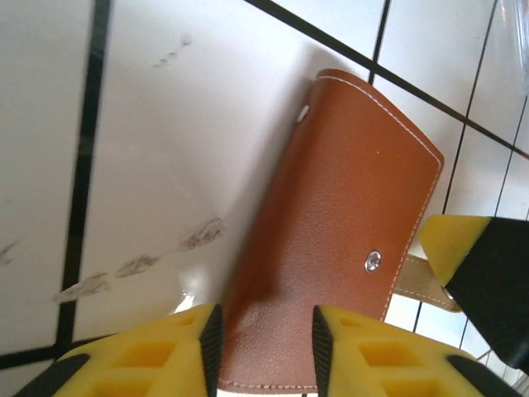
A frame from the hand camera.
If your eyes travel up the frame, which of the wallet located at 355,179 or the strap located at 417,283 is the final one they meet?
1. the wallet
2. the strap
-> 1. the wallet
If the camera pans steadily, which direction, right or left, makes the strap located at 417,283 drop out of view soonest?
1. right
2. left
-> 2. left
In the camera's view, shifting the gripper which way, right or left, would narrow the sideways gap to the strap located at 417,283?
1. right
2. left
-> 1. right
